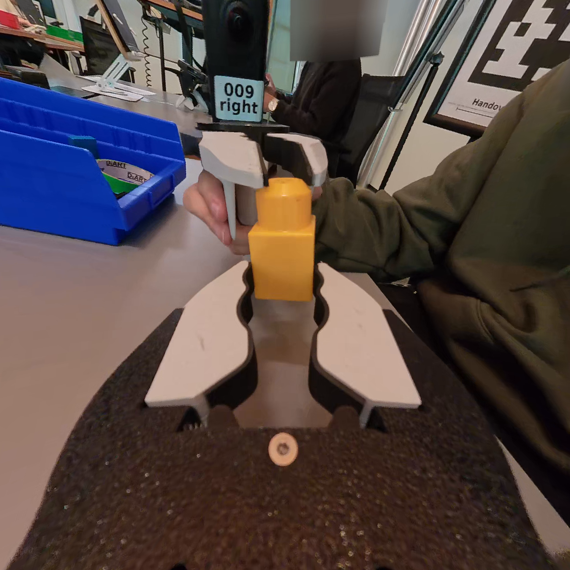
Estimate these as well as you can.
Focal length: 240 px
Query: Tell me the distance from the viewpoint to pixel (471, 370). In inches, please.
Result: It's about 10.4 inches away.
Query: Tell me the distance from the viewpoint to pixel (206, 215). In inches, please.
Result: It's about 7.7 inches away.
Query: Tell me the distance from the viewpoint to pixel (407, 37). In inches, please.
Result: It's about 114.2 inches away.
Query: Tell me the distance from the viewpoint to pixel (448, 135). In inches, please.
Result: It's about 94.0 inches away.
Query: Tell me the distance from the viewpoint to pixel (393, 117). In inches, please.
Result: It's about 126.6 inches away.
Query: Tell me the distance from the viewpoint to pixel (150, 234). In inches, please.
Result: It's about 12.0 inches away.
